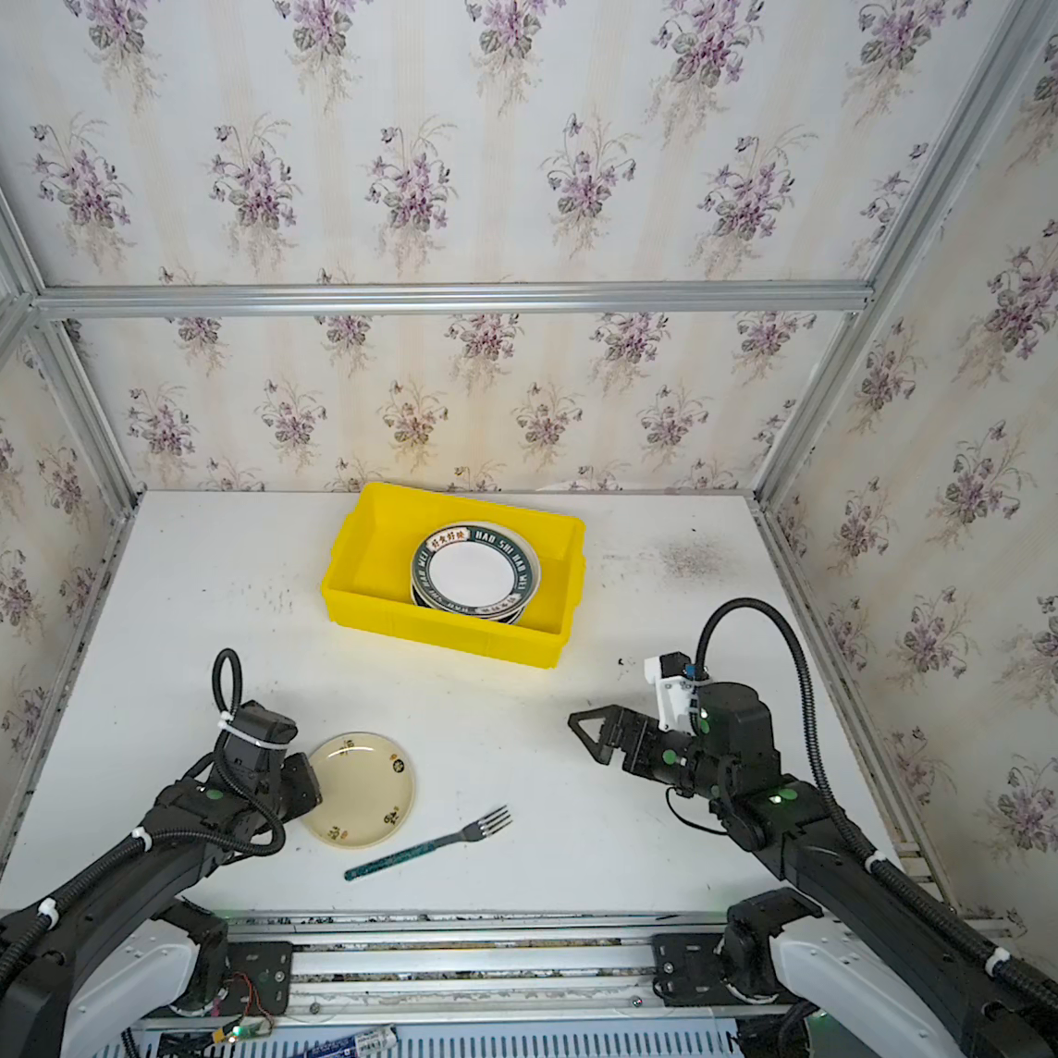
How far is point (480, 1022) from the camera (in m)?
0.722
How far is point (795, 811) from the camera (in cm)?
60.5
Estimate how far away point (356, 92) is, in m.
0.840
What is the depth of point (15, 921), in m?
0.447
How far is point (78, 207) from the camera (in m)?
0.934
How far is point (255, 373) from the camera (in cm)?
112.3
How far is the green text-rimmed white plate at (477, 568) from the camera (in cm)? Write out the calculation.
Real span ≈ 19.6 cm
Endpoints: (414, 556), (540, 581)
Apparent span = sqrt((540 - 414)^2 + (581 - 556)^2) = 128 px
Focal length ≈ 680 px
Distance = focal length * real span / apparent span = 680 * 19.6 / 128 = 104.1 cm
